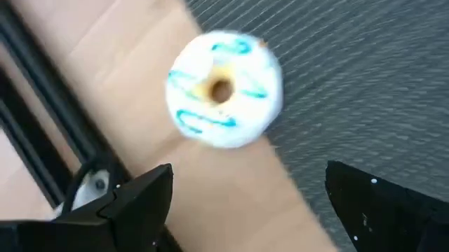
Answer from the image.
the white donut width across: 8.4 cm
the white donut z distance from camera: 15.6 cm
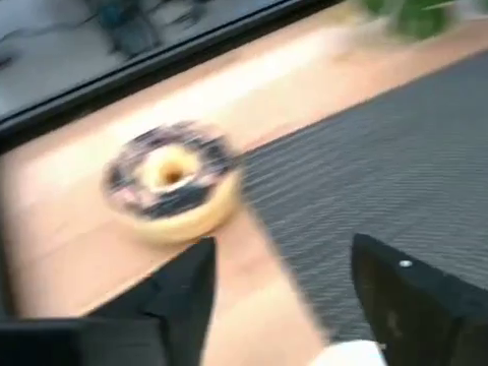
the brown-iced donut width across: 7.5 cm
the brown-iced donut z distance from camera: 19.4 cm
